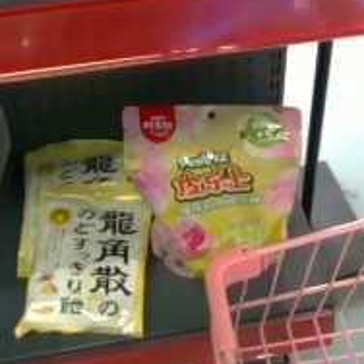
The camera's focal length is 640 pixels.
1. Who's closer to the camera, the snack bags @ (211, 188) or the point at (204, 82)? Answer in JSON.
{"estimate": "snack bags @ (211, 188)"}
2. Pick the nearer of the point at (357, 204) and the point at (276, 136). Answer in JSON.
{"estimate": "point at (276, 136)"}
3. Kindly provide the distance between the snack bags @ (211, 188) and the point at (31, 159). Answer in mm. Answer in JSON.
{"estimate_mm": 293}
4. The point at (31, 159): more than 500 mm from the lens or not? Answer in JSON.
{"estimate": true}
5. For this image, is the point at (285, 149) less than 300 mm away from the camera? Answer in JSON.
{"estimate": false}
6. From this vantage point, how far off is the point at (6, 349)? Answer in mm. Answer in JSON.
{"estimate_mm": 670}
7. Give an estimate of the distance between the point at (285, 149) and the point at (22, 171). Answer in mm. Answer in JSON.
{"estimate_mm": 378}
